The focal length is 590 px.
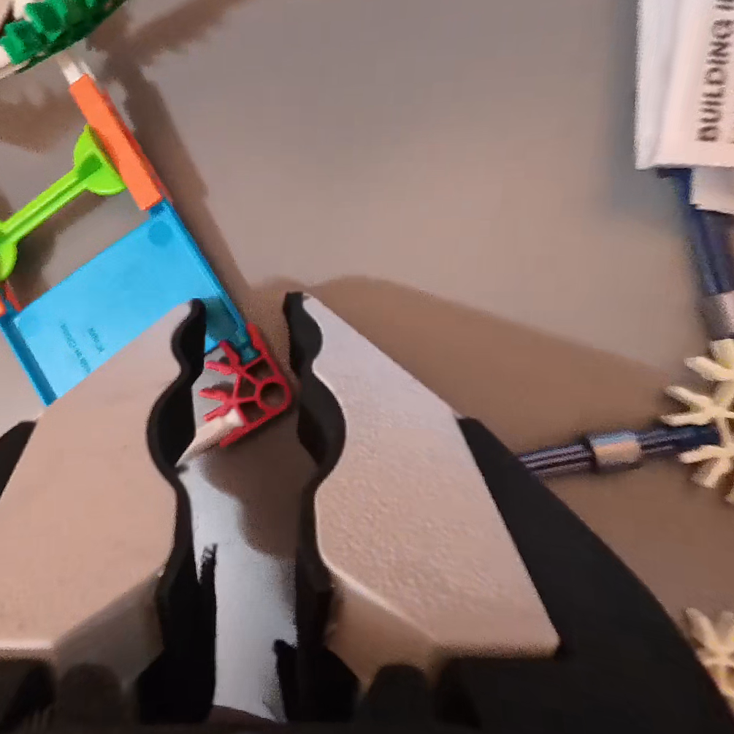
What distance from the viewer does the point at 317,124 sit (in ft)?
0.51

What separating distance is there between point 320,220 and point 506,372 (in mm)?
60

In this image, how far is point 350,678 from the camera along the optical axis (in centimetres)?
14.8

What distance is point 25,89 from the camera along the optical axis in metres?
0.16

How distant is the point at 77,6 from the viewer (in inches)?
4.74

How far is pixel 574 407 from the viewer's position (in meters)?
0.15

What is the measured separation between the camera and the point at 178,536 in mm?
71

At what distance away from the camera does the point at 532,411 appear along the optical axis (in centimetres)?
15.1

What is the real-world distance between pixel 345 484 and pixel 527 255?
0.09m

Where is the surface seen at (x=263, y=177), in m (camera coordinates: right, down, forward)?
(-0.029, -0.051, 0.154)

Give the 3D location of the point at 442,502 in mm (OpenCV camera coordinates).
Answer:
(9, 18, 83)

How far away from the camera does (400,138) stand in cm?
15.4

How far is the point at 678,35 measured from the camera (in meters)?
0.13

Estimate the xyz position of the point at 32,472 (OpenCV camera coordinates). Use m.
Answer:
(-0.048, 0.015, 0.076)
